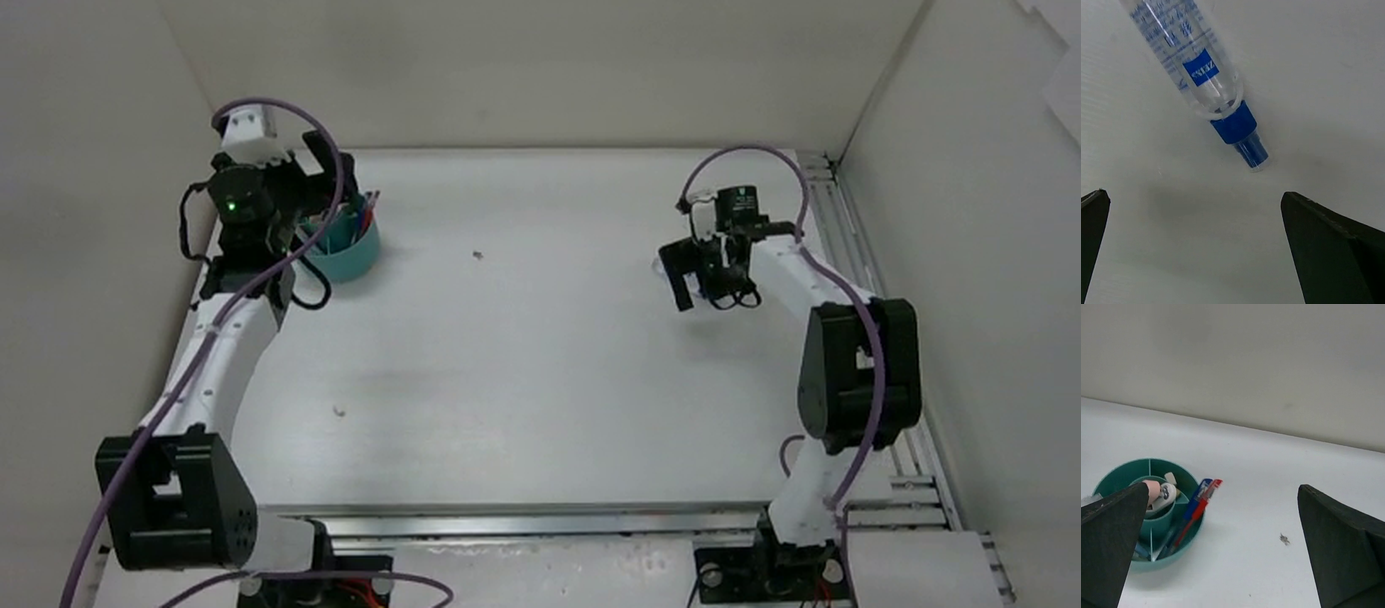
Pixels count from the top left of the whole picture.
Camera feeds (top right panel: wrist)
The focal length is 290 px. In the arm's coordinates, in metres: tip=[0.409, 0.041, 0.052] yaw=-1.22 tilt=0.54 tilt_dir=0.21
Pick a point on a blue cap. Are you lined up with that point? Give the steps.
Blue cap: at (1235, 124)
Going straight down, the gripper lands at: (1188, 165)
Gap right in the image ≈ 0.024 m
Gap up in the image ≈ 0.032 m
Image right, in the arm's axes = (cos(yaw), sin(yaw)) = (cos(-1.22), sin(-1.22)) = (0.344, -0.939)
Image up, in the arm's axes = (-sin(yaw), cos(yaw)) = (0.939, 0.344)
Move = gap right × image right + gap up × image up = 0.024 × (0.344, -0.939) + 0.032 × (0.939, 0.344) = (0.038, -0.012) m
New position = tip + move = (0.409, 0.041) + (0.038, -0.012) = (0.447, 0.029) m
Length of the move = √(0.038² + (-0.012)²) = 0.040 m
Lined up (within 0.02 m)? 0.040 ≥ 0.02, so no
